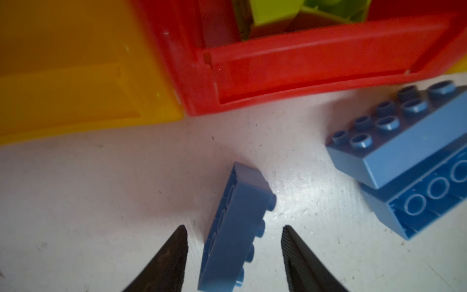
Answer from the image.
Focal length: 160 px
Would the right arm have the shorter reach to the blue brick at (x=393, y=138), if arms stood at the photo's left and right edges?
yes
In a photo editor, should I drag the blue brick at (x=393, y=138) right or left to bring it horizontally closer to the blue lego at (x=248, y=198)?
left
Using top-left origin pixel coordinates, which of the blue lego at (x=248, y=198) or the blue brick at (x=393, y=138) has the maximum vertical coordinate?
the blue lego
